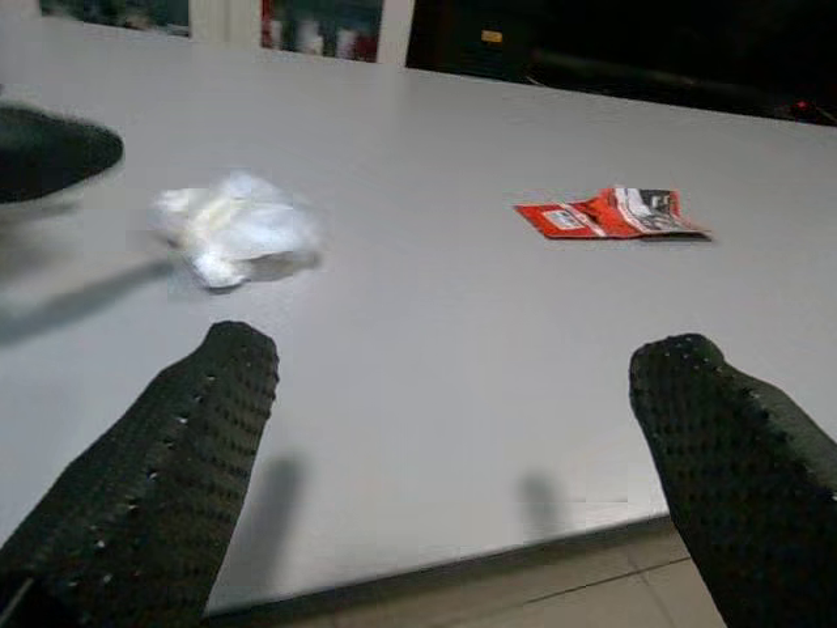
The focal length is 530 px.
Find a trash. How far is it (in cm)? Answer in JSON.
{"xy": [233, 225], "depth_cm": 23.2}
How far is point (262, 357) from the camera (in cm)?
9.0
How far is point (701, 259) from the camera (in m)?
0.357
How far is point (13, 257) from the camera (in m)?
0.228
